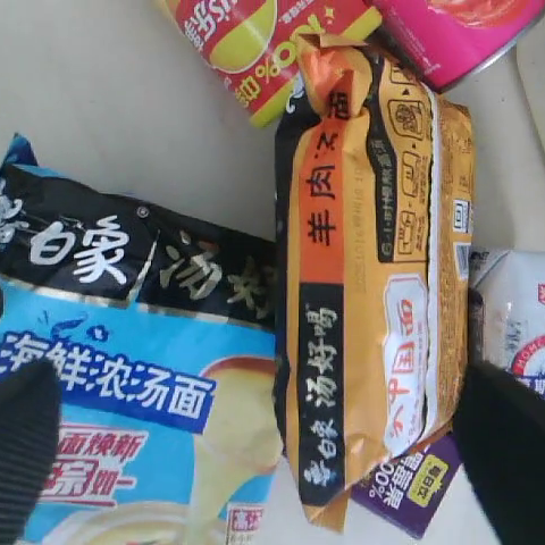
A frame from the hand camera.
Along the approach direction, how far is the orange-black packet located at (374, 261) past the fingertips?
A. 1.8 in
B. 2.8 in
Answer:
B
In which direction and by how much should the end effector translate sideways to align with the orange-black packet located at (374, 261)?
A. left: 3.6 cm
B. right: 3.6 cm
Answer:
B
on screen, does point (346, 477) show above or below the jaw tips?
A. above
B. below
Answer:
B
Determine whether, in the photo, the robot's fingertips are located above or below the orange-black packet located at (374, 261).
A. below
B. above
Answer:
A
